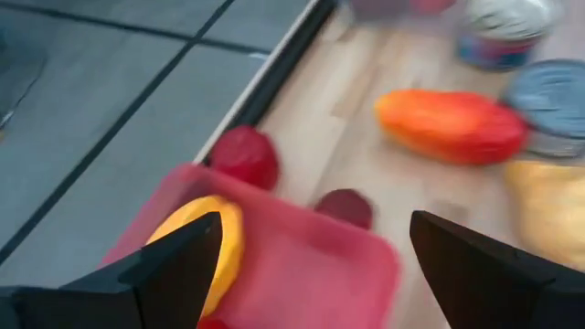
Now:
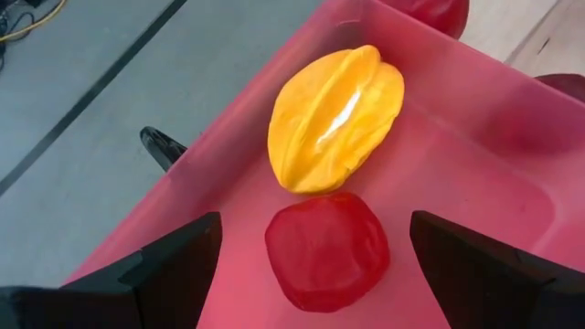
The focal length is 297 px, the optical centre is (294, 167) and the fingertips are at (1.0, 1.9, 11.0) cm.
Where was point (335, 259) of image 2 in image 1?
out of view
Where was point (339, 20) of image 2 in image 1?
[188, 180]
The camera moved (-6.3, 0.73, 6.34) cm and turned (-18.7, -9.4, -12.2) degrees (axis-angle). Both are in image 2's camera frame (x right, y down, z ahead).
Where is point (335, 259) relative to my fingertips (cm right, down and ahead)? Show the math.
Same point in image 1: out of view, so can't triangulate
Estimated depth ≈ 13.7 cm
Right of the camera = (x − centre x) × depth / focal length = (335 − 294) × 13.7 / 297 = 1.9 cm
Down from the camera = (y − centre y) × depth / focal length = (259 − 167) × 13.7 / 297 = 4.2 cm
Offset = (right, down, depth) − fingertips = (1.9, 4.2, 13.7) − (1.0, 1.9, 11.0) = (0.9, 2.3, 2.7) cm
If I closed now, would that point be between the fingertips? no
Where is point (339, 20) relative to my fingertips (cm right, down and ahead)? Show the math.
Same point in image 1: (188, 180)
Lens distortion: small
Without the rotation = (188, 180) rotated by (18.7, 9.4, 12.2) degrees = (247, 65)
Shift in x = 247 − 339 = -92 px
Pixels from centre = 247 − 294 = -47 px
Depth = (focal length × move right − pixels from centre × move ahead) / shift = (297 × (-6.3) − (-47) × 6.34) / (-92) = (-1871.1 − (-297.98)) / (-92) = -1573.12 / (-92) = 17.1 cm
Right of the camera = (x − centre x) × depth / focal length = (339 − 294) × 17.1 / 297 = 2.6 cm
Down from the camera = (y − centre y) × depth / focal length = (20 − 167) × 17.1 / 297 = -8.5 cm
Offset = (right, down, depth) − fingertips = (2.6, -8.5, 17.1) − (1.0, 1.9, 11.0) = (1.6, -10.4, 6.1) cm
If I closed now, would that point be between the fingertips? no
